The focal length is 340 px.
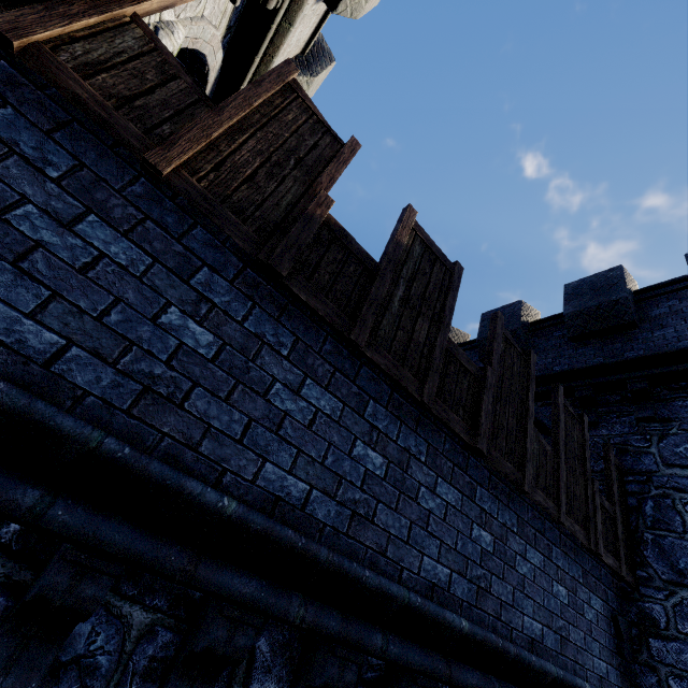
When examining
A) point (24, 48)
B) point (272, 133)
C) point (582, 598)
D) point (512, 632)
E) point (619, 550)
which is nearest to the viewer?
point (24, 48)

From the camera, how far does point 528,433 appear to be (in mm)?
4590

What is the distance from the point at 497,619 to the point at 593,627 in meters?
2.55

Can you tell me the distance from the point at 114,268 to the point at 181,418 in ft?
3.50

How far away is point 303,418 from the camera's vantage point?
2818 mm

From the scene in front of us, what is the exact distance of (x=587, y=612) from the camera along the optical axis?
4898 mm

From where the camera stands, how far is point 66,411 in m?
1.89

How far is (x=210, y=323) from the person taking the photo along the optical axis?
8.31 ft

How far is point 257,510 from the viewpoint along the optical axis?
2.39m

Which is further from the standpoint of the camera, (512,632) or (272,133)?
(512,632)

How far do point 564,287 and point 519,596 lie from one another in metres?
8.20

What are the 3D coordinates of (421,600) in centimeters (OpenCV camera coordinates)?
(68, 224, 301)

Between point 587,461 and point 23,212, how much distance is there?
7384 millimetres

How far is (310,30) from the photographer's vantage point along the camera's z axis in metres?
6.19

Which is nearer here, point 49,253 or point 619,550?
point 49,253

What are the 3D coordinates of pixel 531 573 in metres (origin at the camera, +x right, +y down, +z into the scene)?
(2.33, 2.85, 4.28)

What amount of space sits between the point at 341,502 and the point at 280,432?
0.80 m

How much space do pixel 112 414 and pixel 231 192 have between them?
179 centimetres

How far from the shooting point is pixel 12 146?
205 centimetres

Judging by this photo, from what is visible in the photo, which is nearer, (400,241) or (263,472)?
(263,472)

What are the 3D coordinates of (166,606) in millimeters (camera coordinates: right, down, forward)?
(-1202, 1776, 2324)

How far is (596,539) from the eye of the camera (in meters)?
5.04

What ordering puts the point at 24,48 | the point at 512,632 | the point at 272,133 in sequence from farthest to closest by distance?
the point at 512,632, the point at 272,133, the point at 24,48
